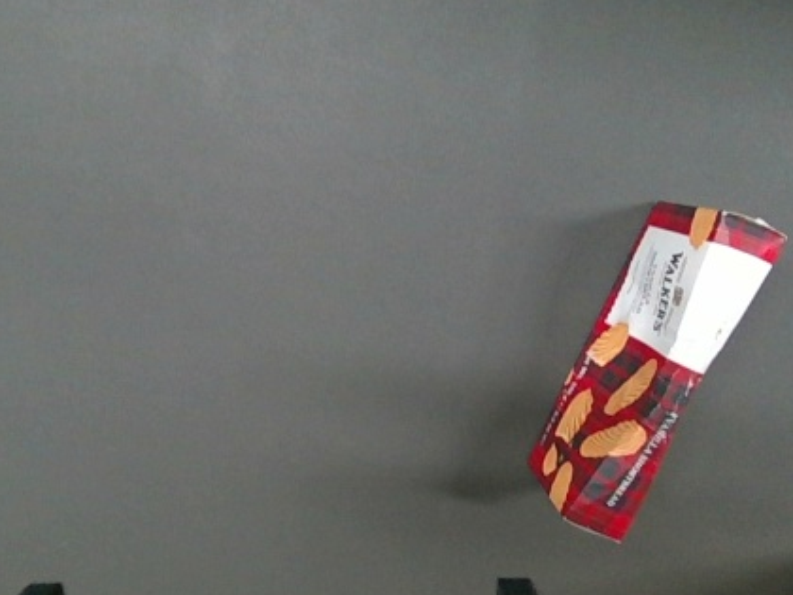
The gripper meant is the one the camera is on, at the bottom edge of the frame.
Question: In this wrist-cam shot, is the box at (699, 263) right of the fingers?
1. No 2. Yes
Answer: 2. Yes

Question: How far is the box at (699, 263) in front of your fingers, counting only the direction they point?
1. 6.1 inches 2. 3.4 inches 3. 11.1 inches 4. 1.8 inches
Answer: 3. 11.1 inches

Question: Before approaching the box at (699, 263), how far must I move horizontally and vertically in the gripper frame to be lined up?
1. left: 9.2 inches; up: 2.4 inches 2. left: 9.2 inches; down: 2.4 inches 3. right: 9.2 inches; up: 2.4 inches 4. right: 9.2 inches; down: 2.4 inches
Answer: 3. right: 9.2 inches; up: 2.4 inches

